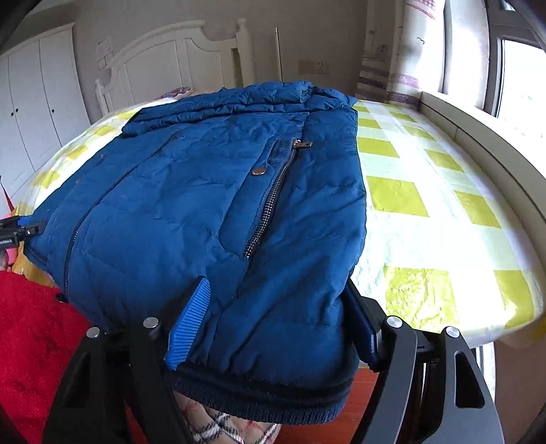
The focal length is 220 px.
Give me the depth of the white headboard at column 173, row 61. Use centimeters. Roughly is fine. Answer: The depth is 106 centimeters.
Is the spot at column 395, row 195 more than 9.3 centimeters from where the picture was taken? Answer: Yes
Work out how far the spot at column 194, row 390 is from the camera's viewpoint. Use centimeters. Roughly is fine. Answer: 7 centimeters or so.
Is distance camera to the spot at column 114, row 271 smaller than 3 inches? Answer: No
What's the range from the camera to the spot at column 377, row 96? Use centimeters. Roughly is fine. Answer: About 77 centimeters from the camera.
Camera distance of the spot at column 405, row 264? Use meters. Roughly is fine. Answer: It's 0.13 meters away.
